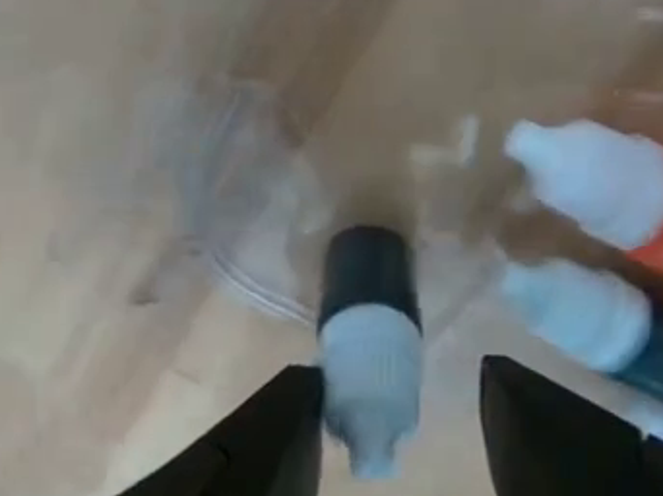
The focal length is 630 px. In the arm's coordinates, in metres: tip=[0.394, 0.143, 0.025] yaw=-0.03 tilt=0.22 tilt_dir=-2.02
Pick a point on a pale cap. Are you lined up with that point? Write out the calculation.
Pale cap: pixel (367, 340)
Spot straight below the gripper: (404, 376)
Error right in the image ≈ -0.007 m
Error up in the image ≈ 0.011 m
Image right, in the arm's axes = (cos(yaw), sin(yaw)) = (cos(-0.03), sin(-0.03)) = (1.000, -0.030)
Image up, in the arm's axes = (-sin(yaw), cos(yaw)) = (0.030, 1.000)
Move = error right × image right + error up × image up = -0.007 × (1.000, -0.030) + 0.011 × (0.030, 1.000) = (-0.007, 0.011) m
New position = tip + move = (0.394, 0.143) + (-0.007, 0.011) = (0.387, 0.154) m
Distance to move = √((-0.007)² + 0.011²) = 0.013 m
Lined up (within 0.02 m)? 0.013 < 0.02, so yes
